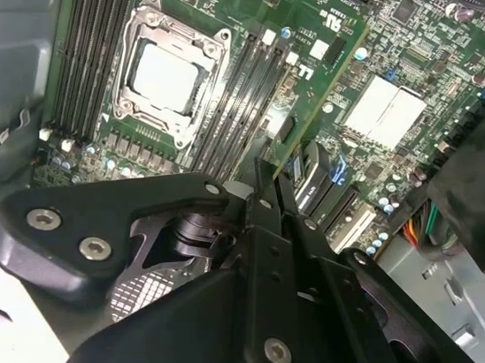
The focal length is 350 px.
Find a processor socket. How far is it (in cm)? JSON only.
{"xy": [173, 65], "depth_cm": 26.1}
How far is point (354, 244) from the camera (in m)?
0.328
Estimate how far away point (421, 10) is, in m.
0.230
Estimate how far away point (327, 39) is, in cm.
24.6
